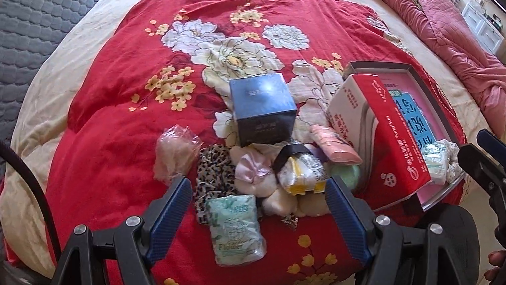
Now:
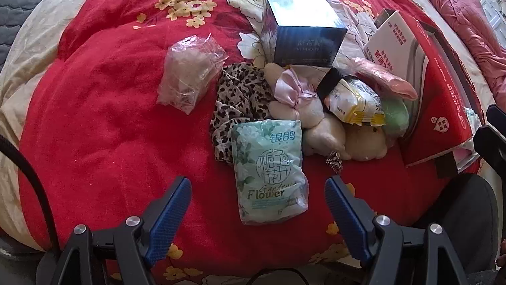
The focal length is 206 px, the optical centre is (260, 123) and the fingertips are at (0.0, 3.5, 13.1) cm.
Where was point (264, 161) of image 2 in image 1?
[227, 226]
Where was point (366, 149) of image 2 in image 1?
[317, 208]
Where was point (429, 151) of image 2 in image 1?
[383, 201]
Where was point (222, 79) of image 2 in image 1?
[200, 160]
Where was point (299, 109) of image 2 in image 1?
[256, 184]
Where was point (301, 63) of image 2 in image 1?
[261, 141]
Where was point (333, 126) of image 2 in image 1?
[282, 195]
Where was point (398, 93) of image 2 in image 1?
[342, 162]
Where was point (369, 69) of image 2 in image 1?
[320, 140]
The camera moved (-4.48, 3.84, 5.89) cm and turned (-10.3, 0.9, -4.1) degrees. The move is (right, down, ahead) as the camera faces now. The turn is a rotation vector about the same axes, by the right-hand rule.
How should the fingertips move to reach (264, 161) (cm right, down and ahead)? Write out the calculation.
Match in image 1: (227, 226)
Lens distortion: too large to triangulate
Depth ~ 14.1 cm
Right of the camera = (x - centre x) * depth / focal length = (264 - 260) * 14.1 / 206 = 0.3 cm
Down from the camera = (y - centre y) * depth / focal length = (161 - 123) * 14.1 / 206 = 2.6 cm
From the fingertips = (right, down, depth) - fingertips = (0.3, 2.6, 14.1) - (0.0, 3.5, 13.1) = (0.3, -0.9, 1.0) cm
Would closing now pinch that exact spot? maybe
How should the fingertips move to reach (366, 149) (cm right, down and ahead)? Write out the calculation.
Match in image 1: (317, 208)
Lens distortion: too large to triangulate
Depth ~ 17.9 cm
Right of the camera ~ 10.3 cm
Down from the camera ~ 2.6 cm
From the fingertips = (right, down, depth) - fingertips = (10.3, 2.6, 17.9) - (0.0, 3.5, 13.1) = (10.3, -0.9, 4.8) cm
Would closing now pinch that exact spot? no
